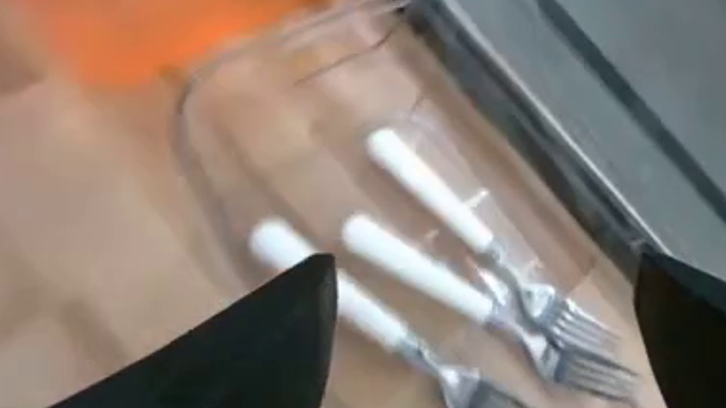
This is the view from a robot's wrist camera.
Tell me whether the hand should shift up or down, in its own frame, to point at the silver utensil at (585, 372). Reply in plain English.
For pointing at the silver utensil at (585, 372), the required vertical shift in the gripper frame is down.
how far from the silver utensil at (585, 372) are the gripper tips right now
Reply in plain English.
Right now, the silver utensil at (585, 372) is 0.246 m from the gripper tips.
